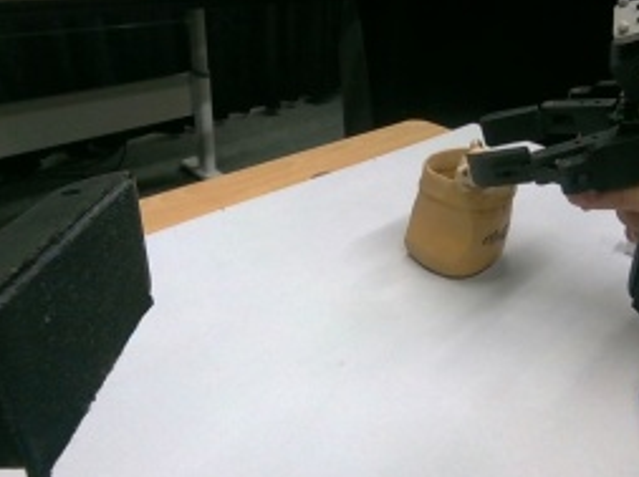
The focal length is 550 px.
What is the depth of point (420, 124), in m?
0.777
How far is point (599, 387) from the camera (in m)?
0.330
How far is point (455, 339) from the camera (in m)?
0.363
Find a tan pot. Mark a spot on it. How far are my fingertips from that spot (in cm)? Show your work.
Where the fingertips would meet: pixel (399, 232), depth: about 11.2 cm
Tan pot: pixel (460, 215), depth: about 40.0 cm
Ahead = object depth - fingertip depth = 40.0 - 11.2 = 28.8 cm
Right of the fingertips: about 7.0 cm
Down from the fingertips: about -0.7 cm
Straight-line distance = sqrt(ahead^2 + right^2 + down^2) = sqrt(28.8^2 + 7.0^2 + (-0.7)^2) = 29.6 cm
